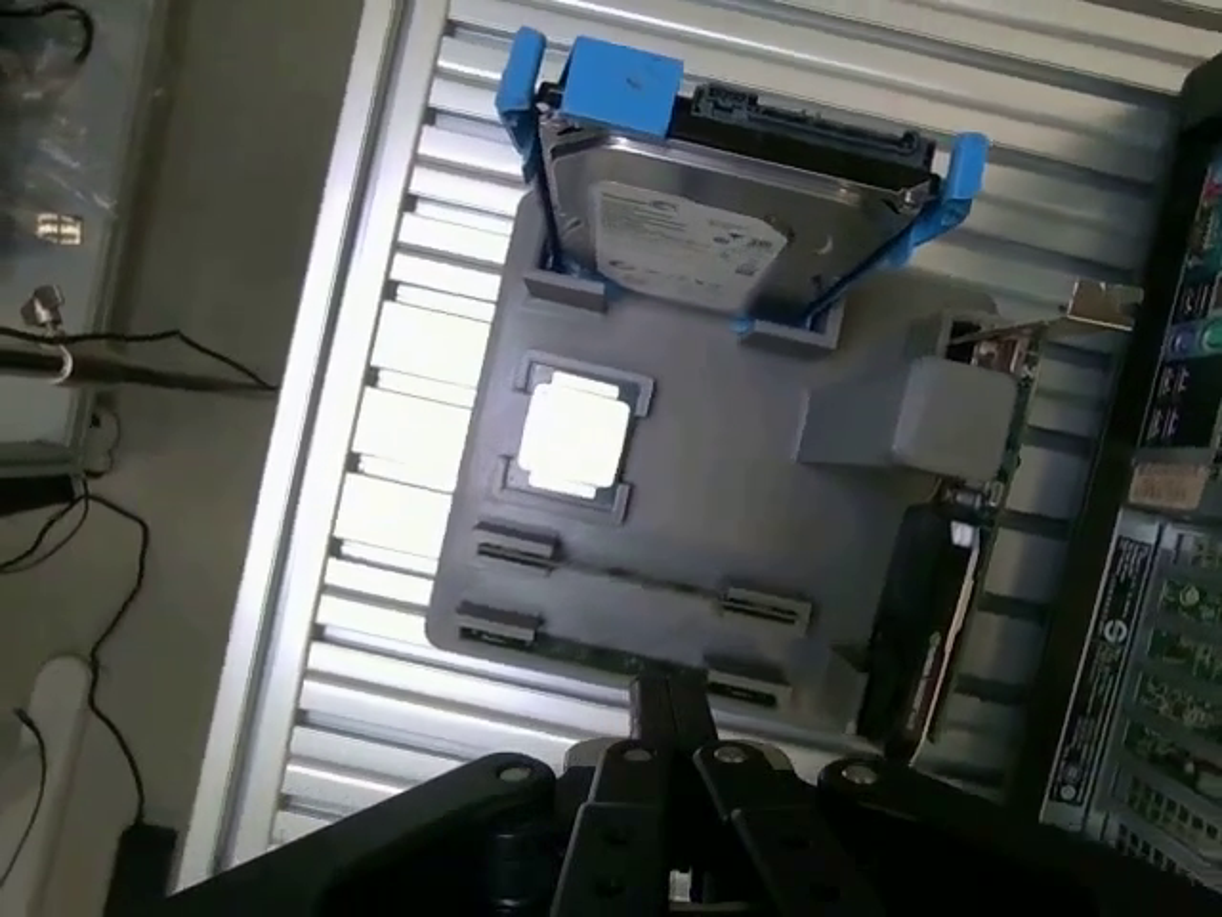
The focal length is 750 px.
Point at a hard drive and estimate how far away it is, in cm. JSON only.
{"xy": [726, 222], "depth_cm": 21.9}
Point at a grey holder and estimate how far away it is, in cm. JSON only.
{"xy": [762, 518], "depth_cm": 33.2}
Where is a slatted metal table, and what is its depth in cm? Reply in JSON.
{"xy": [382, 497], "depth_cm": 34.1}
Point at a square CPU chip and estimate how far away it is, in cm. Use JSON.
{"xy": [575, 438], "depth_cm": 31.8}
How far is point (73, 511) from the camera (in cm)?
119.4
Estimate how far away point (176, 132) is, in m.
1.138
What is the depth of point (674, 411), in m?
0.331
